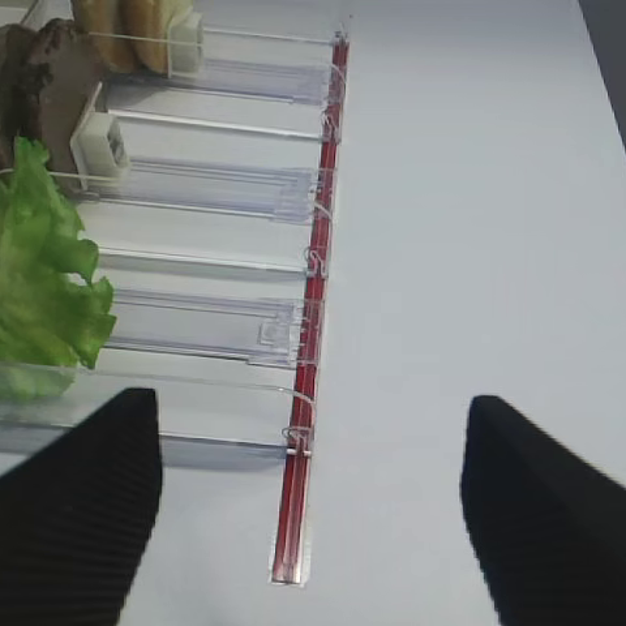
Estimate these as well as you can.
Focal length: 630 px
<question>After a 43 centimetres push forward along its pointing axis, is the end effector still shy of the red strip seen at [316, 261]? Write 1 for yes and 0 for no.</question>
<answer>0</answer>
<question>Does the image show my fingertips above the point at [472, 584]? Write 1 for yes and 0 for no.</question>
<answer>1</answer>
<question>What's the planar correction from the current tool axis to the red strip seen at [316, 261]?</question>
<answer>0.1 centimetres to the left and 4.9 centimetres down</answer>
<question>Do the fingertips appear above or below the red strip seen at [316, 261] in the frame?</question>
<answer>below</answer>
